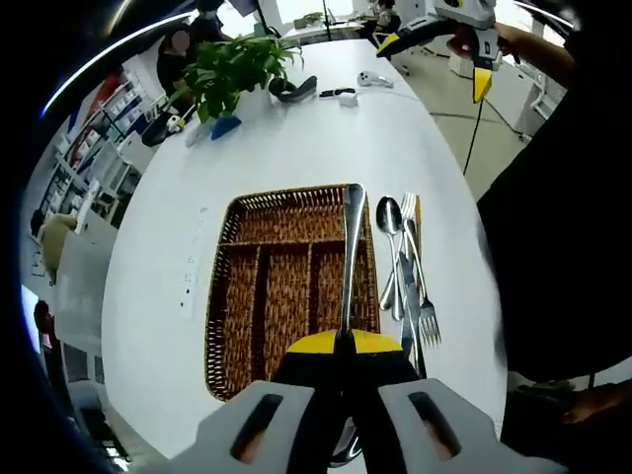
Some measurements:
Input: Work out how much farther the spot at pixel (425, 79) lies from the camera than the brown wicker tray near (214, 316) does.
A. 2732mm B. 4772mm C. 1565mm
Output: C
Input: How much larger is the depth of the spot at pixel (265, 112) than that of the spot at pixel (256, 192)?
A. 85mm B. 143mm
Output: B
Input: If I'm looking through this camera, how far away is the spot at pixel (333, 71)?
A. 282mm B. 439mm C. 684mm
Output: C
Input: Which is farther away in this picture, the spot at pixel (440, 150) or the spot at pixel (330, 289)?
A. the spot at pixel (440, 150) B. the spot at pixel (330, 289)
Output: A
